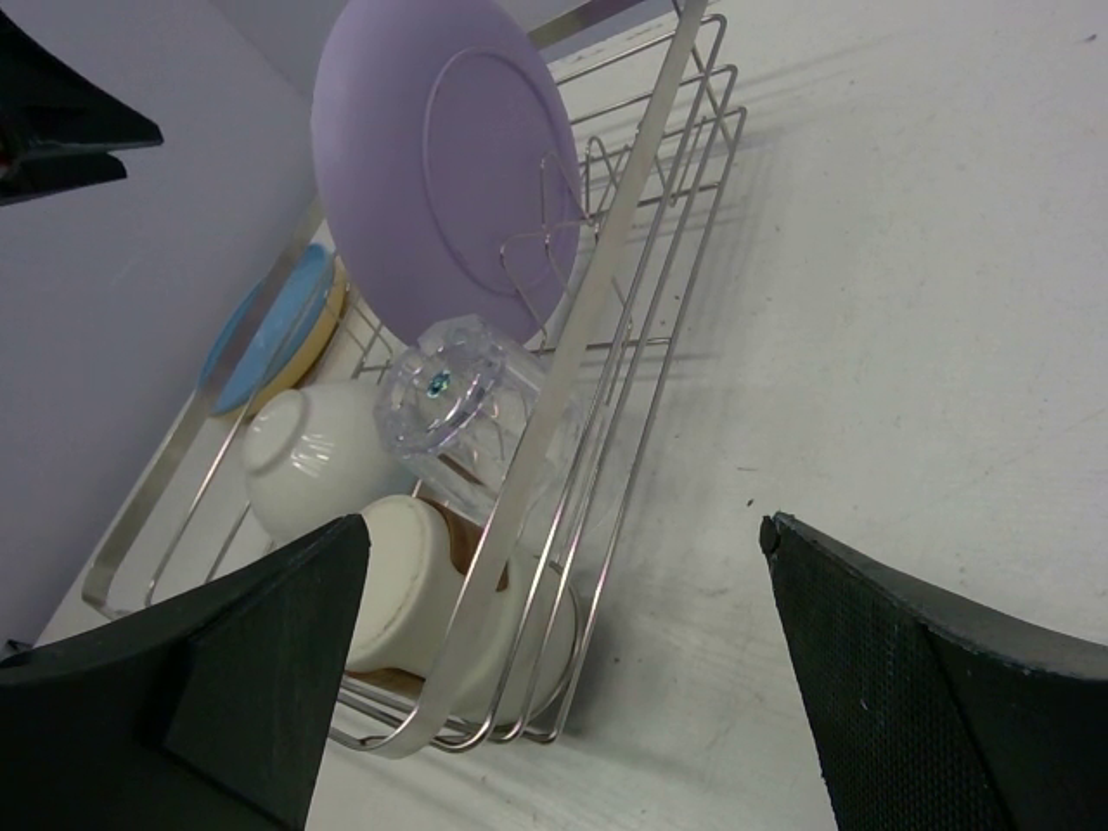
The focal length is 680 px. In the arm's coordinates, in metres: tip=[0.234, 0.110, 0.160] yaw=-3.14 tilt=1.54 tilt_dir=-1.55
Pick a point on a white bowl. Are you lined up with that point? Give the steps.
White bowl: at (317, 466)
Where the gripper would land if lowered straight down: (804, 683)
Gap right in the image ~ -0.213 m
Gap up in the image ~ 0.131 m
Image right, in the arm's axes = (cos(yaw), sin(yaw)) = (cos(-3.14), sin(-3.14)) = (-1.000, -0.002)
Image up, in the arm's axes = (-sin(yaw), cos(yaw)) = (0.002, -1.000)
Move = gap right * image right + gap up * image up = -0.213 * (-1.000, -0.002) + 0.131 * (0.002, -1.000) = (0.213, -0.131) m
Target = tip + move = (0.234, 0.110) + (0.213, -0.131) = (0.447, -0.021) m
Length of the move = sqrt(0.213**2 + (-0.131)**2) = 0.250 m
Lined up (within 0.02 m)? 0.250 >= 0.02, so no
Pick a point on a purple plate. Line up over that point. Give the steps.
Purple plate: at (440, 116)
Where the gripper would land if lowered straight down: (804, 683)
Gap right in the image ~ -0.064 m
Gap up in the image ~ 0.224 m
Image right, in the arm's axes = (cos(yaw), sin(yaw)) = (cos(-3.14), sin(-3.14)) = (-1.000, -0.002)
Image up, in the arm's axes = (-sin(yaw), cos(yaw)) = (0.002, -1.000)
Move = gap right * image right + gap up * image up = -0.064 * (-1.000, -0.002) + 0.224 * (0.002, -1.000) = (0.064, -0.224) m
Target = tip + move = (0.234, 0.110) + (0.064, -0.224) = (0.298, -0.114) m
Length of the move = sqrt(0.064**2 + (-0.224)**2) = 0.233 m
Lined up before moving (within 0.02 m)? 0.233 >= 0.02, so no
